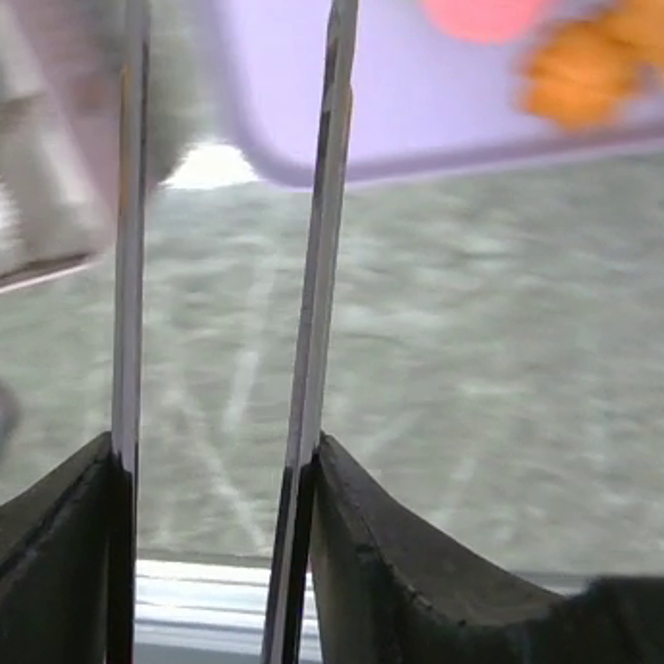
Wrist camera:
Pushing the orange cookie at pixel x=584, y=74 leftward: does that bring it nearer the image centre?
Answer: Yes
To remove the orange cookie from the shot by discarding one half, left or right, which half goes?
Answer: Right
